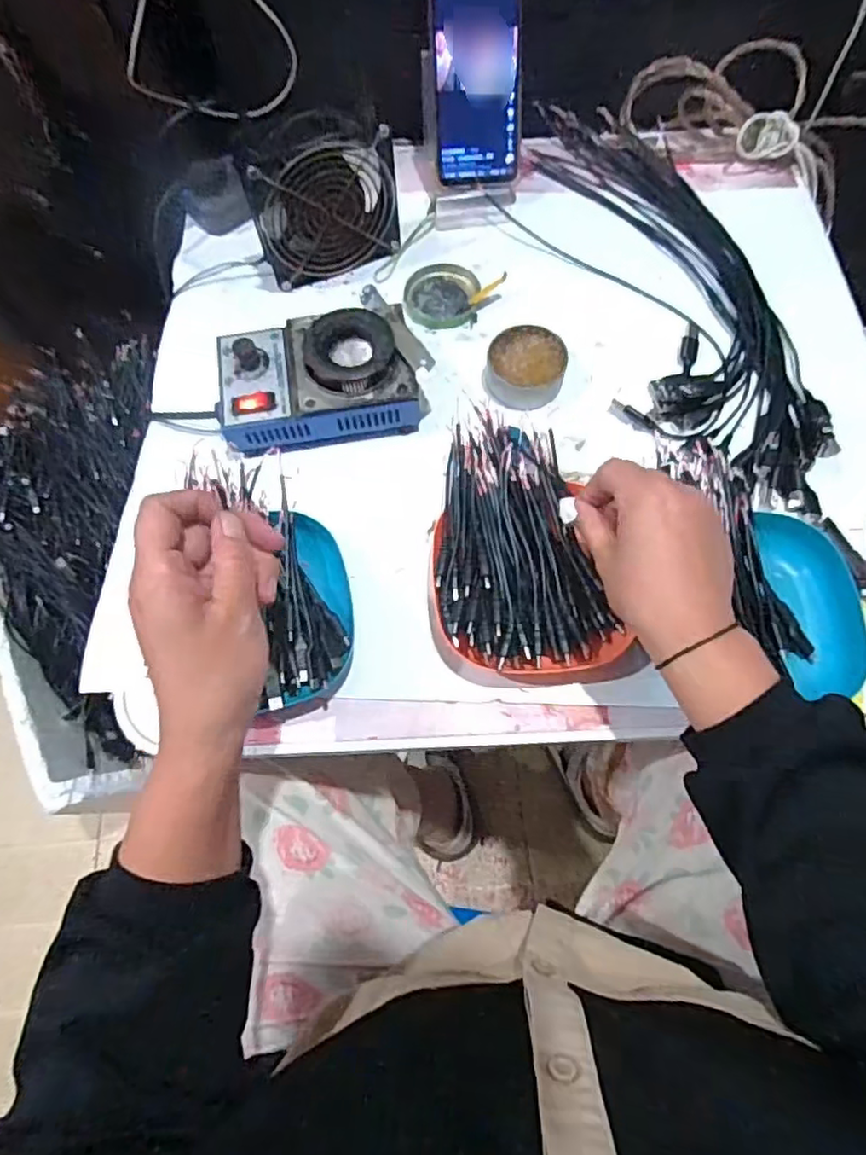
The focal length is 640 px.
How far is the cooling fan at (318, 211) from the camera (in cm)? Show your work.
Edges: (301, 112), (348, 273)
Real span: about 14.1 cm
Span in the image = sqrt((348 - 301)^2 + (273 - 112)^2) = 168 px
Distance = focal length * real span / span in the image = 640 * 14.1 / 168 = 53.7 cm
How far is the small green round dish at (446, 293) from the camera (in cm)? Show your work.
Edges: (403, 289), (480, 289)
Real span: about 6.9 cm
Span in the image = 480 - 403 = 77 px
Distance = focal length * real span / span in the image = 640 * 6.9 / 77 = 57.4 cm
